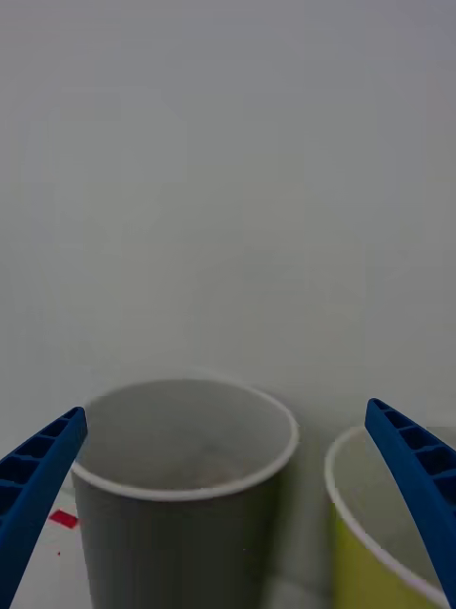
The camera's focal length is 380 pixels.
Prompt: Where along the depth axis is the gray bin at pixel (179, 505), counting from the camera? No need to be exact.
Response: Its depth is about 9 in.

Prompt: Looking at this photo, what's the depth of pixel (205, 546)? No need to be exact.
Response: I'd estimate 10 in.

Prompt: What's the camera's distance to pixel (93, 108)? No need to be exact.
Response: About 18 in from the camera.

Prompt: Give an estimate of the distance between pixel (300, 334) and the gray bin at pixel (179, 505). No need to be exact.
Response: Estimated: 9 in.

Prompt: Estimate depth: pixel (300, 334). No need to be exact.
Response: I'd estimate 16 in.

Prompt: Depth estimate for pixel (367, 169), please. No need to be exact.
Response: The depth is 14 in.

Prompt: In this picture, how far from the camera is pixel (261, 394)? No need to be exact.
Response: Estimated at 15 in.

